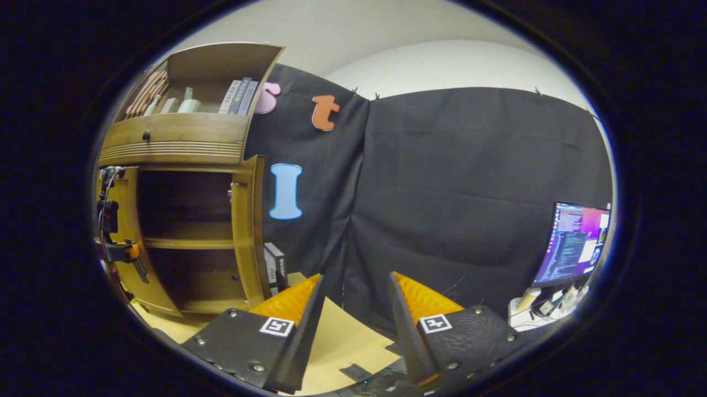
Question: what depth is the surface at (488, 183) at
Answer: 60.0 cm.

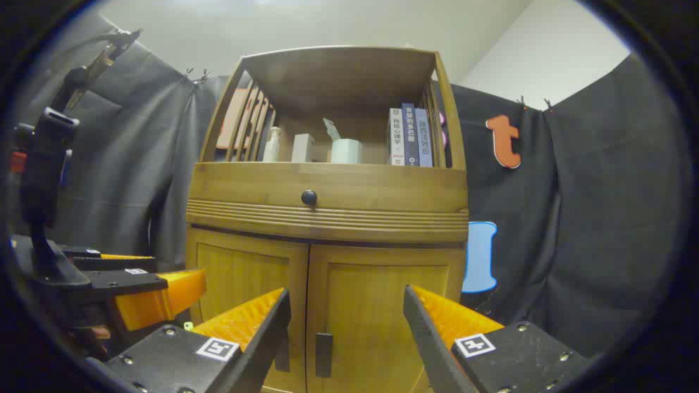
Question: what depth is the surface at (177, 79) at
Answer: 75.9 cm.

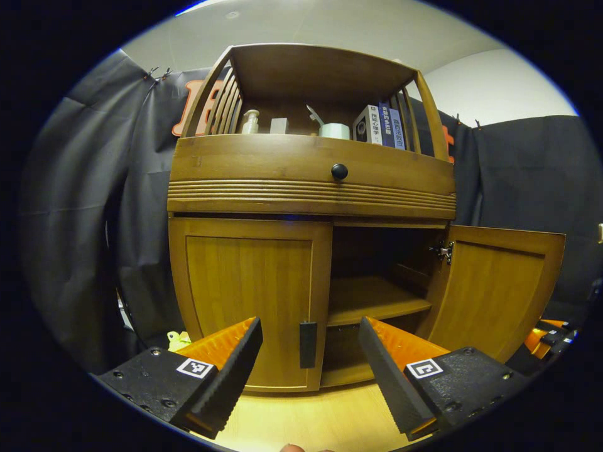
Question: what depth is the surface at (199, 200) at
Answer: 26.8 cm.

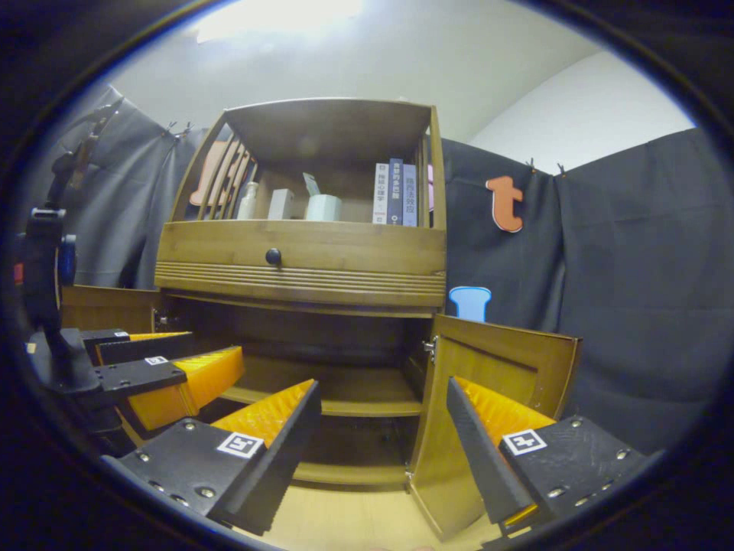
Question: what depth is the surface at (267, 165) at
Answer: 82.3 cm.

